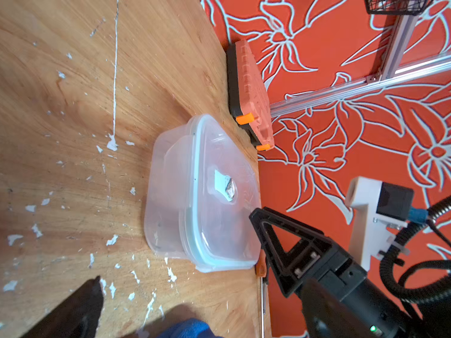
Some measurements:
does the tool need to go right to center on the orange tool case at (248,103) -> Yes
Could you estimate how far the orange tool case is from the camera in meters? -> 0.449
